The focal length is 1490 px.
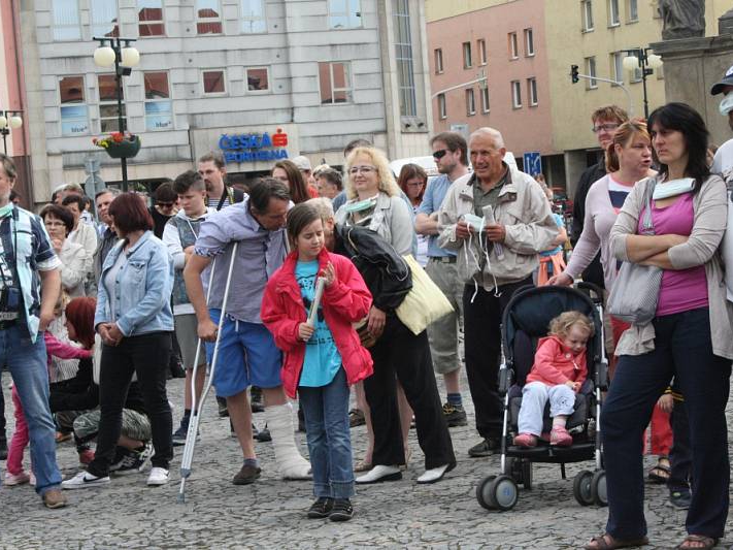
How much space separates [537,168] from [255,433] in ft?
112

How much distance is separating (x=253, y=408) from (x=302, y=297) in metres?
4.85

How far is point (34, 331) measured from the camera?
9091 millimetres

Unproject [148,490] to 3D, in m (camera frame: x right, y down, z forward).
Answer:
(-1.40, 1.39, 9.57)

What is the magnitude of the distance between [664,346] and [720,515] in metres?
0.79

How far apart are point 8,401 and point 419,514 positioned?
825cm

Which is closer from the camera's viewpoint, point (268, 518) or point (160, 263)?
point (268, 518)

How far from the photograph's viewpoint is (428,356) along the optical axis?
9.24 metres

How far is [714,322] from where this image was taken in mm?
6543

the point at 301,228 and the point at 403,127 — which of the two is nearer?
the point at 301,228

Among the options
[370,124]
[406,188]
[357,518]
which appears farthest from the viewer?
[370,124]

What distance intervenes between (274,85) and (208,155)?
41.2 m

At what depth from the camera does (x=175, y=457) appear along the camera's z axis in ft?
35.8

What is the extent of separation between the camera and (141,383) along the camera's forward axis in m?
9.71

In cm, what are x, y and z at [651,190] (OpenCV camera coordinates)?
(132, -39, 692)

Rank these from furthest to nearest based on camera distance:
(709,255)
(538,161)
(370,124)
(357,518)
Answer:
(370,124), (538,161), (357,518), (709,255)

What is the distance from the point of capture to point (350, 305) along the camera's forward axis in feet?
26.8

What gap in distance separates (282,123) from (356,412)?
41.8 meters

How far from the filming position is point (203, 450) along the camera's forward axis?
11049 millimetres

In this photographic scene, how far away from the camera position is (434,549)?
718 centimetres

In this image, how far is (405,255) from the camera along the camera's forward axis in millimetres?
9611

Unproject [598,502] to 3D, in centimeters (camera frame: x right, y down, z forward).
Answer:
(122, 119, 781)

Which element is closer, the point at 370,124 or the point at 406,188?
the point at 406,188
